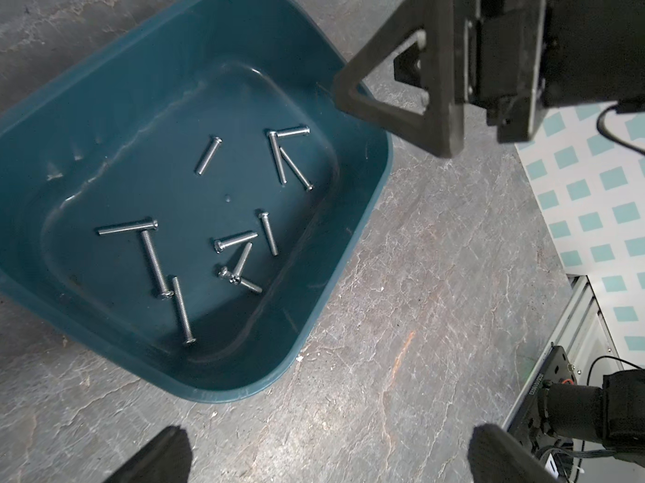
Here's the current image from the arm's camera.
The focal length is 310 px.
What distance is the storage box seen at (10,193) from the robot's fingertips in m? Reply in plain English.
From the end effector fingertips to the storage box it is 0.171 m.
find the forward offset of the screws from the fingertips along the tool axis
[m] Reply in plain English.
The fingertips would draw even with the screws after a forward move of 0.107 m.
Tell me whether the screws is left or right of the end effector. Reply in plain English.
To line up with the screws, the gripper must shift left.
